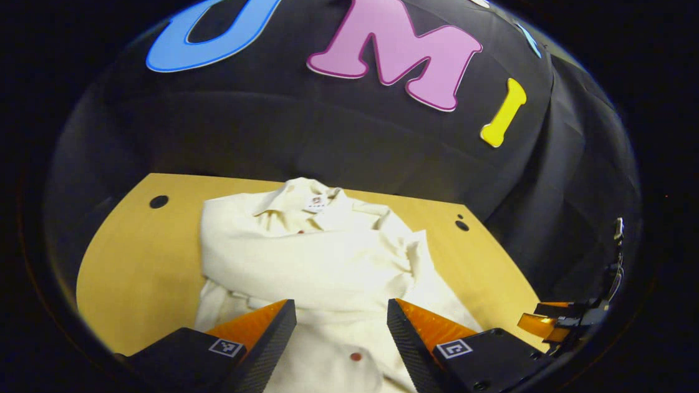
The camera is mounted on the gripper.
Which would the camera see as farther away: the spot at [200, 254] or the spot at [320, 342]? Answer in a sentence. Of the spot at [200, 254] and the spot at [320, 342], the one farther from the camera is the spot at [200, 254].
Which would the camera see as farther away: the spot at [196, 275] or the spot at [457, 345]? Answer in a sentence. Of the spot at [196, 275] and the spot at [457, 345], the one farther from the camera is the spot at [196, 275].
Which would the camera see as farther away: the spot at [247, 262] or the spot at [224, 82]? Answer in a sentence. Of the spot at [247, 262] and the spot at [224, 82], the one farther from the camera is the spot at [224, 82].
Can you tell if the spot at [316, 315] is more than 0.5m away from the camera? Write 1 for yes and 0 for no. 0
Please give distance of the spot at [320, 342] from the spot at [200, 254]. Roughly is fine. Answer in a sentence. The real-world distance between the spot at [320, 342] and the spot at [200, 254] is approximately 0.25m.
